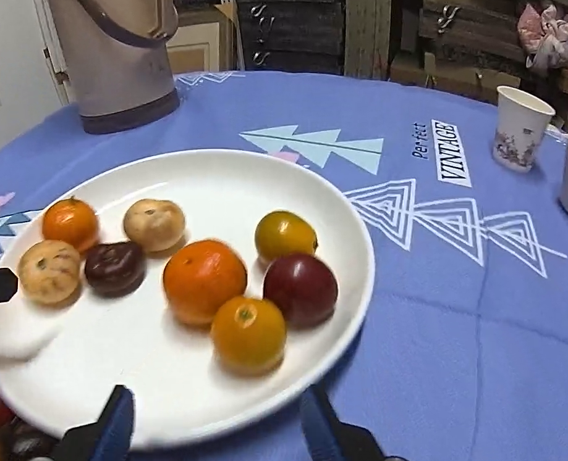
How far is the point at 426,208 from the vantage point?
0.316 m

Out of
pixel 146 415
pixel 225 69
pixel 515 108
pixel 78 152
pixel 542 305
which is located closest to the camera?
pixel 146 415

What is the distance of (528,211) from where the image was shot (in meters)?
0.317

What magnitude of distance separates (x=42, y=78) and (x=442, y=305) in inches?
64.60

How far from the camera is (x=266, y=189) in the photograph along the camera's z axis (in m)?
0.304

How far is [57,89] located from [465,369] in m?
1.706

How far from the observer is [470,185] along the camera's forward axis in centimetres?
34.9

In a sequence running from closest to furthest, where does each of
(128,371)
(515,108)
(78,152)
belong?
1. (128,371)
2. (515,108)
3. (78,152)

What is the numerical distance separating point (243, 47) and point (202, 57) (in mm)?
173

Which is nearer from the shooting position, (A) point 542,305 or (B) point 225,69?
(A) point 542,305

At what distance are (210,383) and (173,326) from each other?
47mm

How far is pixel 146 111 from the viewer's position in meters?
0.498

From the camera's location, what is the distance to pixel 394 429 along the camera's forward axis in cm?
16.5

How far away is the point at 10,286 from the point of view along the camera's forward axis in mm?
158

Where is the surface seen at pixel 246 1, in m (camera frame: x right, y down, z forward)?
(-0.098, -0.878, 1.251)

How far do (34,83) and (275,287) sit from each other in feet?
5.162

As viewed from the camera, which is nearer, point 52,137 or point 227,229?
point 227,229

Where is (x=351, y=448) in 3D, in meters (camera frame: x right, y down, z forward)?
(0.018, 0.050, 0.079)

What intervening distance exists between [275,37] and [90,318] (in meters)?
1.360

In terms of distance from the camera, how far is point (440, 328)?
0.214m

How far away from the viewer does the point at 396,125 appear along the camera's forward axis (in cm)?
45.8

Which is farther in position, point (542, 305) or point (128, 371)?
point (542, 305)

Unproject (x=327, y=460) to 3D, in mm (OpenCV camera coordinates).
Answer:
(13, 57, 83)
